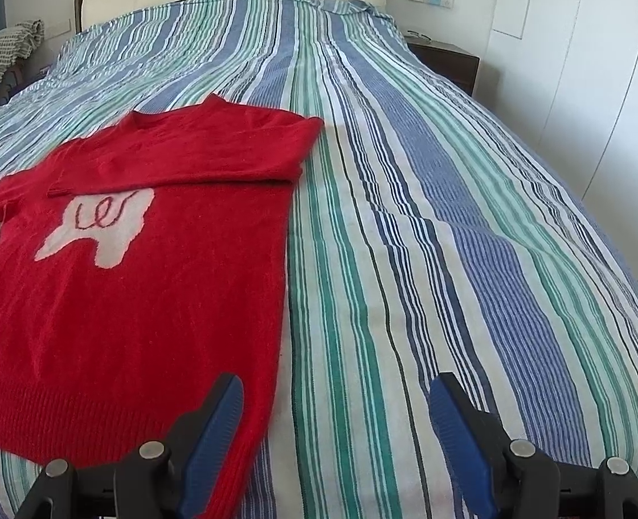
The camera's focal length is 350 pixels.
nearer of point (124, 403) and point (275, 228): point (124, 403)
point (256, 373) depth value (millimeters): 181
point (138, 20)-point (83, 231) closer to camera: point (83, 231)
lens-to-point (68, 276) distance (millimeters): 224
camera-to-point (301, 190) distance (millimeters): 324
